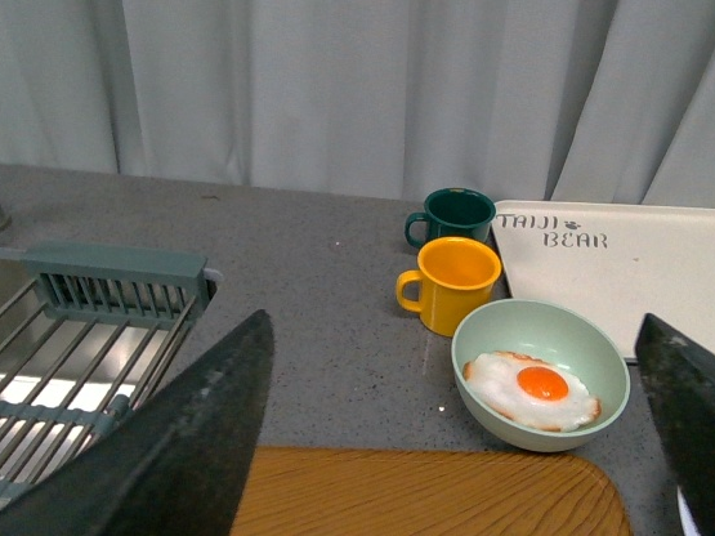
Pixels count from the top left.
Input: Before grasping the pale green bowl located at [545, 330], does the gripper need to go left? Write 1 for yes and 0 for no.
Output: 0
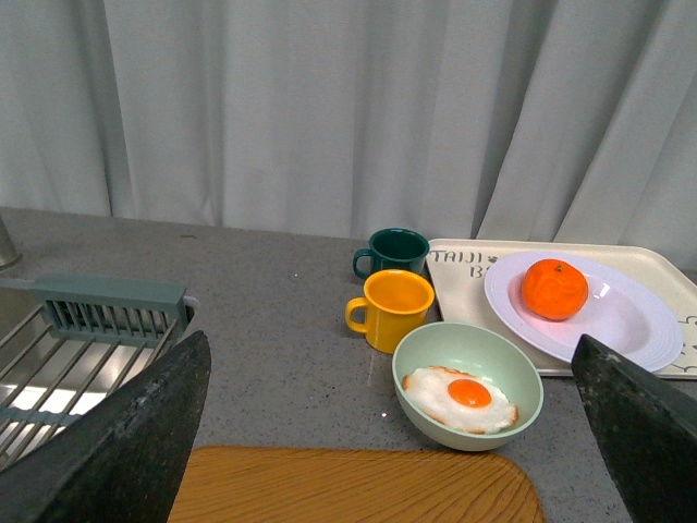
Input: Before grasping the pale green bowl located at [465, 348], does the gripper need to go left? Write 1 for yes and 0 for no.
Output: 0
